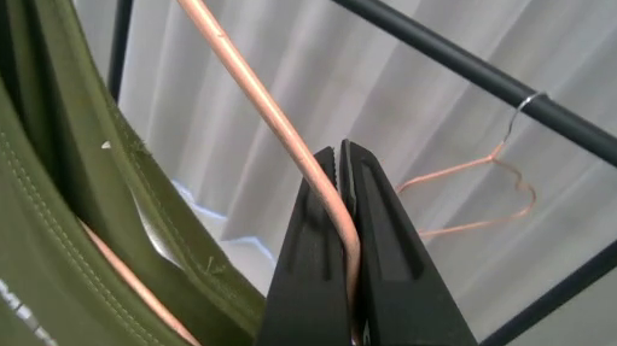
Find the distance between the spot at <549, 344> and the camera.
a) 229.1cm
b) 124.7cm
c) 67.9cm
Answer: b)
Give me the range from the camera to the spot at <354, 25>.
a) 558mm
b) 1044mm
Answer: b)
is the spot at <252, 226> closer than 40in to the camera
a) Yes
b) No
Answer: b)
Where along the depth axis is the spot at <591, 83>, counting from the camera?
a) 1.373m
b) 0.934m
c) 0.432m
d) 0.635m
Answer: b)
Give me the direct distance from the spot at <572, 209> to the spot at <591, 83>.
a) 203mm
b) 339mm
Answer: b)
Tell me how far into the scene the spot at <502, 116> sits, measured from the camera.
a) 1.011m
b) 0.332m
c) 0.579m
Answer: a)
